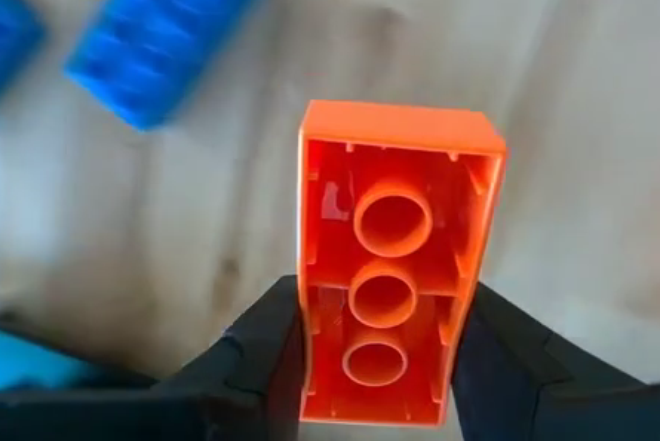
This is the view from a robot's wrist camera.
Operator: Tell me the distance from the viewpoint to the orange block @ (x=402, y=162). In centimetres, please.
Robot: 8.2 cm
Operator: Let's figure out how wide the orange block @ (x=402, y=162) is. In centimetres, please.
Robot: 3.1 cm
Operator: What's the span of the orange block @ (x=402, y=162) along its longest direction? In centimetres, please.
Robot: 6.4 cm
